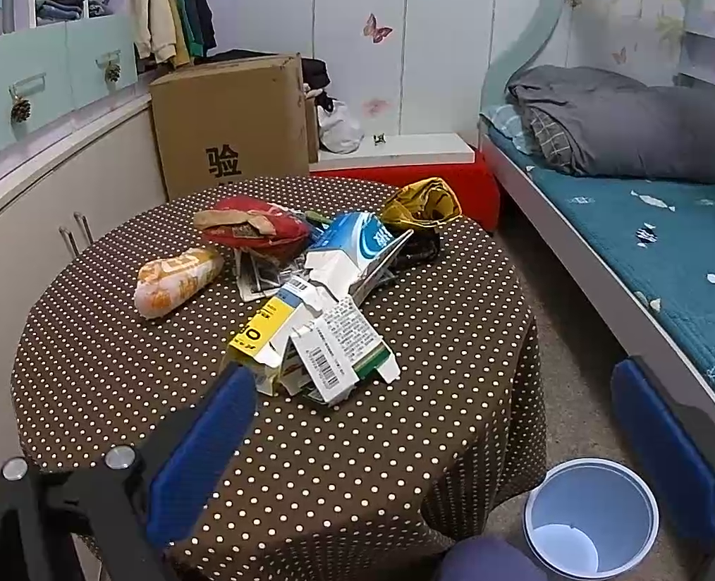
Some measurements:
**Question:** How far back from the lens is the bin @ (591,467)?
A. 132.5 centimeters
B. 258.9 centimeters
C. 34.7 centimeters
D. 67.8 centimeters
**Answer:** D.

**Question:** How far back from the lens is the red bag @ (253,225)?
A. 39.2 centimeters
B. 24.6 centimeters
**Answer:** A.

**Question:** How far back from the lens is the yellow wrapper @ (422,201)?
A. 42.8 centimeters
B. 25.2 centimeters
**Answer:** A.

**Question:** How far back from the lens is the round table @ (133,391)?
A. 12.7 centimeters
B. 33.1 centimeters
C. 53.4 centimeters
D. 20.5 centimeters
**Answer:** B.

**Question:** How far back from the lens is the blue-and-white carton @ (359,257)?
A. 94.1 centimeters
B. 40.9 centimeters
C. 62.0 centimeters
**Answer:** B.

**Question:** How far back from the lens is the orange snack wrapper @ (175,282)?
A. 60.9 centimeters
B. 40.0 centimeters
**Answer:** B.

